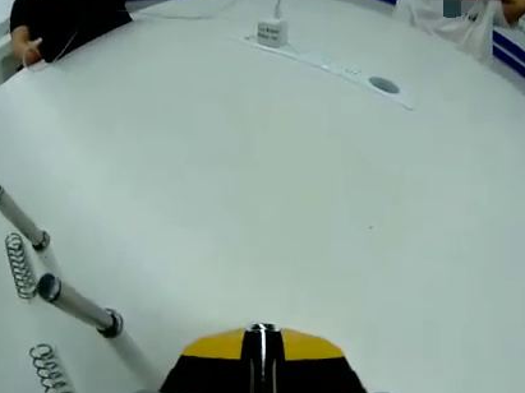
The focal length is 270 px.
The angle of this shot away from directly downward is 38°.
